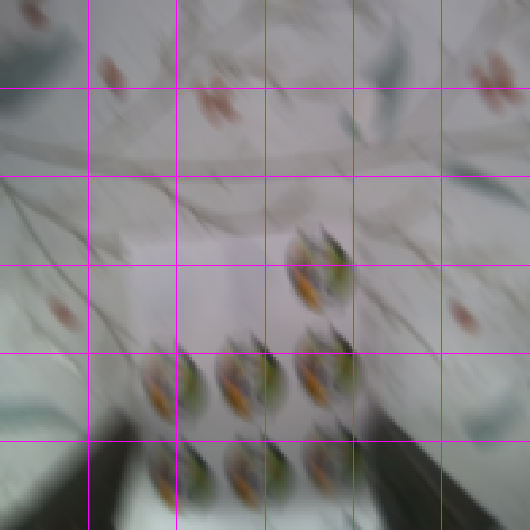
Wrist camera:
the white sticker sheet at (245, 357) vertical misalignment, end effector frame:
0.02 metres up
